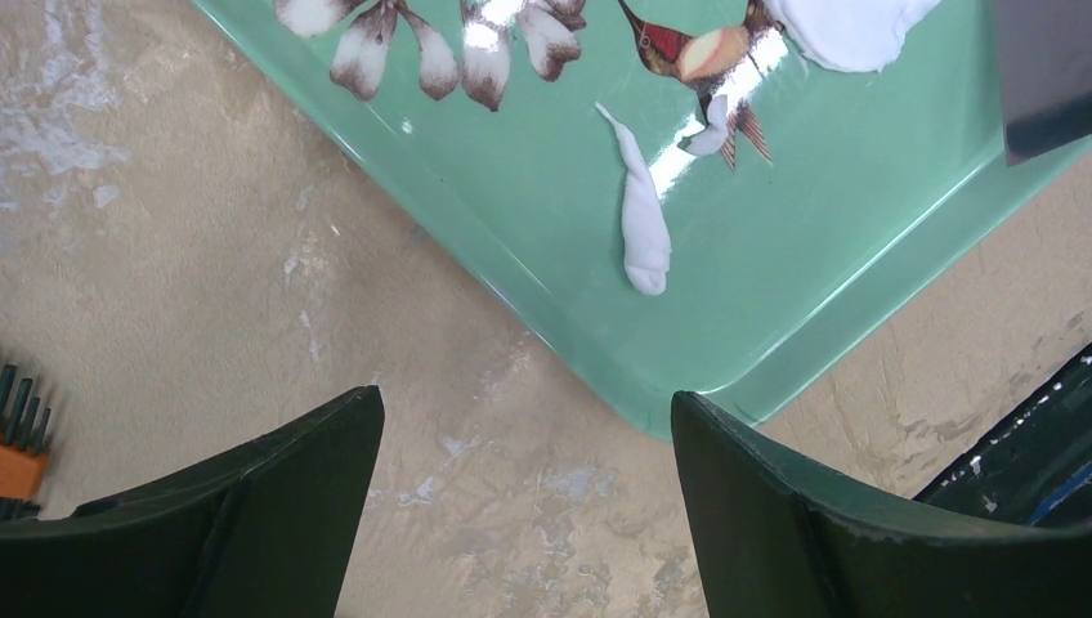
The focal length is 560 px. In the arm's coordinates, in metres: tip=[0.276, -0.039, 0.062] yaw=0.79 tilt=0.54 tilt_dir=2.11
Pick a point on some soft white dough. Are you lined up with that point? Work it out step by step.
Soft white dough: pixel (647, 260)
Going straight down, the gripper lands at: (508, 333)
Offset right in the picture ≈ 0.048 m
Offset up in the picture ≈ 0.027 m
Picture right, in the arm's axes = (cos(yaw), sin(yaw)) = (cos(0.79), sin(0.79)) = (0.704, 0.710)
Picture up, in the arm's axes = (-sin(yaw), cos(yaw)) = (-0.710, 0.704)
Move = offset right × picture right + offset up × picture up = 0.048 × (0.704, 0.710) + 0.027 × (-0.710, 0.704) = (0.015, 0.053) m
Goal = tip + move = (0.276, -0.039) + (0.015, 0.053) = (0.291, 0.014) m
Distance to move = √(0.015² + 0.053²) = 0.055 m
Lined up (within 0.02 m)? 0.055 ≥ 0.02, so no
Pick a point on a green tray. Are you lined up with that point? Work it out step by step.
Green tray: pixel (817, 234)
Going straight down, the gripper lands at: (508, 333)
Offset right in the picture ≈ 0.115 m
Offset up in the picture ≈ 0.035 m
Picture right, in the arm's axes = (cos(yaw), sin(yaw)) = (cos(0.79), sin(0.79)) = (0.704, 0.710)
Picture up, in the arm's axes = (-sin(yaw), cos(yaw)) = (-0.710, 0.704)
Move = offset right × picture right + offset up × picture up = 0.115 × (0.704, 0.710) + 0.035 × (-0.710, 0.704) = (0.056, 0.106) m
Goal = tip + move = (0.276, -0.039) + (0.056, 0.106) = (0.332, 0.067) m
Distance to move = √(0.056² + 0.106²) = 0.120 m
Lined up (within 0.02 m)? 0.120 ≥ 0.02, so no
